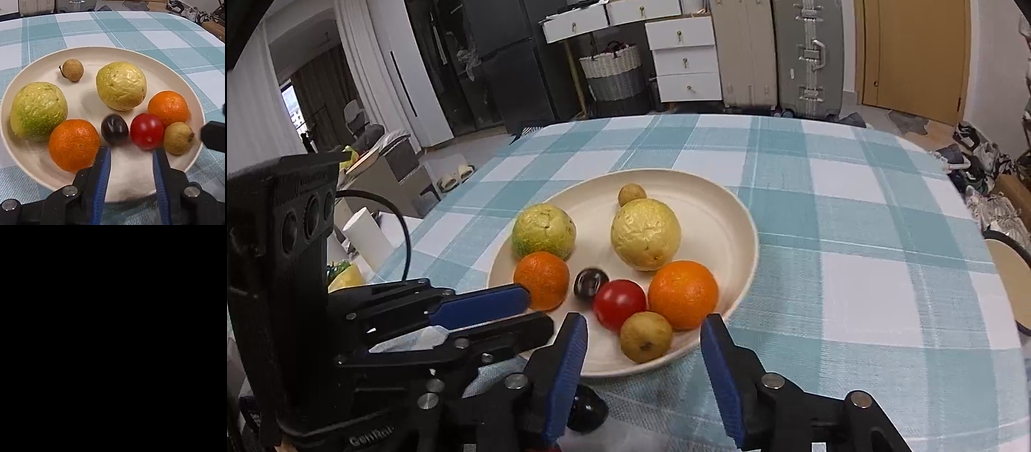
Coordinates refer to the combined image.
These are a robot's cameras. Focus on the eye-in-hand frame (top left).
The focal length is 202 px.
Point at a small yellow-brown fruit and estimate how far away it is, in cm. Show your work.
Position in the image: (178, 137)
Edges: (163, 136), (192, 141)
Apparent size = sqrt((192 - 163)^2 + (141 - 136)^2) = 29 px
Physical size ≈ 2.5 cm
Distance = focal length * physical size / apparent size = 202 * 2.5 / 29 = 17.4 cm
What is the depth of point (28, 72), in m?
0.198
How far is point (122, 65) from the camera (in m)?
0.185
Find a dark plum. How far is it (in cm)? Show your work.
Position in the image: (114, 129)
Edges: (111, 114), (117, 145)
Apparent size = sqrt((117 - 111)^2 + (145 - 114)^2) = 32 px
Physical size ≈ 2.7 cm
Distance = focal length * physical size / apparent size = 202 * 2.7 / 32 = 17.0 cm
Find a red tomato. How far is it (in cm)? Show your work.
Position in the image: (147, 130)
Edges: (143, 150), (150, 114)
Apparent size = sqrt((150 - 143)^2 + (150 - 114)^2) = 37 px
Physical size ≈ 3.2 cm
Distance = focal length * physical size / apparent size = 202 * 3.2 / 37 = 17.5 cm
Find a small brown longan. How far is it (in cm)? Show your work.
Position in the image: (72, 70)
Edges: (66, 78), (78, 60)
Apparent size = sqrt((78 - 66)^2 + (78 - 60)^2) = 22 px
Physical size ≈ 2.5 cm
Distance = focal length * physical size / apparent size = 202 * 2.5 / 22 = 23.0 cm
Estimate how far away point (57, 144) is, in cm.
13.1
